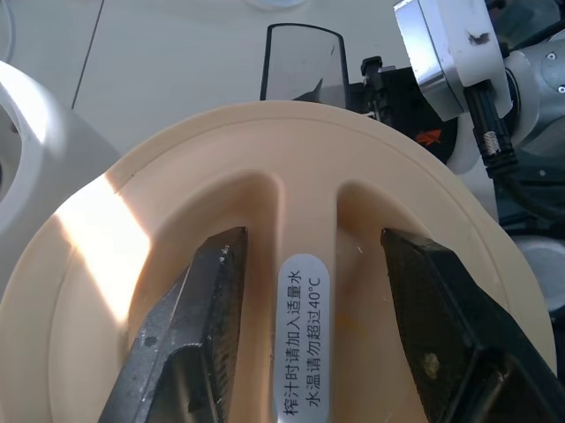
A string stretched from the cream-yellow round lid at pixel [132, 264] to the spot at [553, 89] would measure 22 cm.
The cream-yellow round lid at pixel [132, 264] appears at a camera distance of 9 cm.
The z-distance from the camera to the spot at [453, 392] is 6 cm.
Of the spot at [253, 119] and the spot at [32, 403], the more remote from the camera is the spot at [253, 119].
